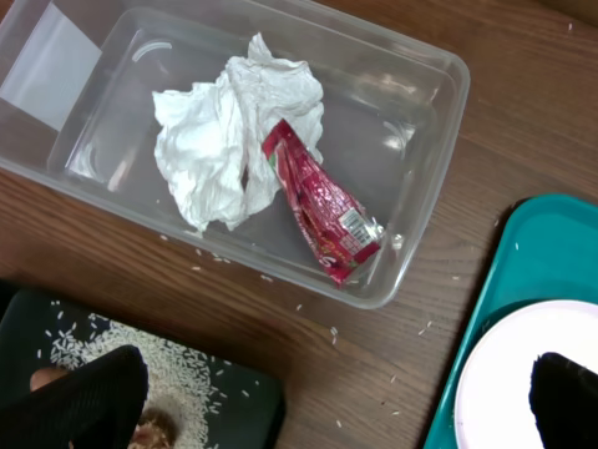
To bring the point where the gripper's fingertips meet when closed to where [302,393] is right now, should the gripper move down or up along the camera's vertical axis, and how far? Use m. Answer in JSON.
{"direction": "down", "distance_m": 0.109}

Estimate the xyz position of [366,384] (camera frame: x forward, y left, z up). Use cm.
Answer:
(33.9, -5.8, -13.6)

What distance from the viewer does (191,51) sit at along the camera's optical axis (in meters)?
0.403

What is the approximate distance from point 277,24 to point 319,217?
159 mm

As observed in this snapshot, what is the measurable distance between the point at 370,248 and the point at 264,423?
17.0 cm

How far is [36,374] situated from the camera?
1.144ft

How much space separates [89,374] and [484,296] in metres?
0.322

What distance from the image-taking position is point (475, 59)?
0.382 metres

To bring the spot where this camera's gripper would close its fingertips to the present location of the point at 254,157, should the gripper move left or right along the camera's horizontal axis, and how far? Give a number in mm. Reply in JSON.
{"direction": "left", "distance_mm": 46}

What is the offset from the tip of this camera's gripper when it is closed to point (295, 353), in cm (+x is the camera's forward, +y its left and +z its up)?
(25.5, 1.1, -7.7)

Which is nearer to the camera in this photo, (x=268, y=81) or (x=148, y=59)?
(x=268, y=81)

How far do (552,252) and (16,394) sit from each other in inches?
18.86

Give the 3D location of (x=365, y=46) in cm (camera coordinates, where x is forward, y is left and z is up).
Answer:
(29.5, -5.0, 13.1)

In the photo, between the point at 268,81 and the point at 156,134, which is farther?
the point at 156,134

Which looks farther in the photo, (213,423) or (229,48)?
(229,48)

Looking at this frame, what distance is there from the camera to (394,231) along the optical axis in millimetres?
352

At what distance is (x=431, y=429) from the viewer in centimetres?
31.7

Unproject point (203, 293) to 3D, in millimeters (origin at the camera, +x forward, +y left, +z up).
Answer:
(366, 83, -61)

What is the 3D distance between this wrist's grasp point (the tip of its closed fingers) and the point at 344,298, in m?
0.232

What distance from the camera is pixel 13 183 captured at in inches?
15.79

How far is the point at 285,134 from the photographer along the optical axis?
13.29 inches

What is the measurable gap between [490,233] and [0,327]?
43.8cm

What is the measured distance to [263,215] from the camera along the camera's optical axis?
367 millimetres

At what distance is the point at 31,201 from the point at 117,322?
14.2 centimetres

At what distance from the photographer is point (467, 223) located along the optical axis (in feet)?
1.162
